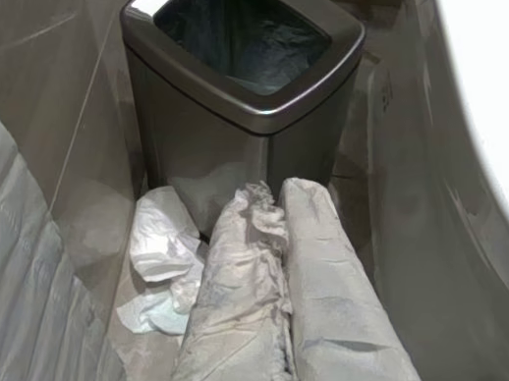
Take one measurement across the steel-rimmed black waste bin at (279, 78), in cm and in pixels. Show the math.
Physical span ≈ 24.6 cm
Endpoints: (135, 104), (358, 64)
Span in pixels = √((358 - 135)² + (104 - 64)²) = 227 px
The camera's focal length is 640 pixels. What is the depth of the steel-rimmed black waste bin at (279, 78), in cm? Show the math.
Depth = focal length × physical span / span in pixels = 640 × 24.6 / 227 = 69.4 cm
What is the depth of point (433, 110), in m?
0.47
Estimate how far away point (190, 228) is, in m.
0.84
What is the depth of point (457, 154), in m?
0.44
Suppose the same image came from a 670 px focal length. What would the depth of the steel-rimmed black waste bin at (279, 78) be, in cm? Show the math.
Depth = focal length × physical span / span in pixels = 670 × 24.6 / 227 = 72.6 cm
